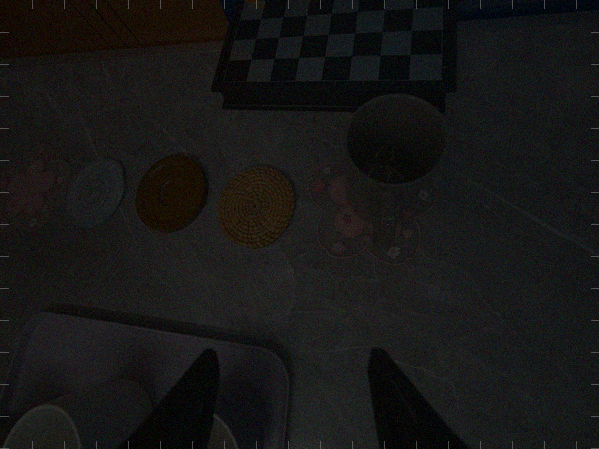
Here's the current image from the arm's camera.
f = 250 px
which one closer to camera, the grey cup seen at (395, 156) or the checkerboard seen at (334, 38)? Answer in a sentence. Checking the grey cup seen at (395, 156) against the checkerboard seen at (334, 38), the one with less depth is the grey cup.
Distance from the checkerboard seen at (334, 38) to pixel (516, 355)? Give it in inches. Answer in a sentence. The distance separating pixel (516, 355) and the checkerboard seen at (334, 38) is roughly 15.8 in.
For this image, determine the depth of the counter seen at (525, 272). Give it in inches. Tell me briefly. The counter seen at (525, 272) sits 10.6 in from the camera.
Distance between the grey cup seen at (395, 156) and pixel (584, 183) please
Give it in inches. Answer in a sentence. The distance of the grey cup seen at (395, 156) from pixel (584, 183) is about 8.1 in.
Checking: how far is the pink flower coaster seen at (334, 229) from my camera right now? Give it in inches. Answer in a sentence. In camera coordinates, the pink flower coaster seen at (334, 229) has a depth of 12.3 in.
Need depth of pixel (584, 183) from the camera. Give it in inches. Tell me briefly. The depth of pixel (584, 183) is 11.0 in.
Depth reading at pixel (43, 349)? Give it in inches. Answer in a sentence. Relative to the camera, pixel (43, 349) sits at a depth of 13.4 in.
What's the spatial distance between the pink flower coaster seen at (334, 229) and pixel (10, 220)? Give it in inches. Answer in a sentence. The direct distance between the pink flower coaster seen at (334, 229) and pixel (10, 220) works out to 21.2 in.
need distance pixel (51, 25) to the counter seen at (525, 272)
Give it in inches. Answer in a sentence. The distance separating pixel (51, 25) and the counter seen at (525, 272) is roughly 33.4 in.
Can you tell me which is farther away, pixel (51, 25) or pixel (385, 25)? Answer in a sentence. Of pixel (51, 25) and pixel (385, 25), the more remote from the camera is pixel (51, 25).
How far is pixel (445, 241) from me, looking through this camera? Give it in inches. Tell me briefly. The camera is separated from pixel (445, 241) by 11.4 in.
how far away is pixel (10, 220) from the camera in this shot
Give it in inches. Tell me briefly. The distance from the camera to pixel (10, 220) is 16.1 in.
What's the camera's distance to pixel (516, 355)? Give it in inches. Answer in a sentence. Relative to the camera, pixel (516, 355) sits at a depth of 10.0 in.
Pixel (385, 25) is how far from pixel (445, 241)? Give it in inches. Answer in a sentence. A straight line from pixel (445, 241) to pixel (385, 25) would be 10.7 in long.
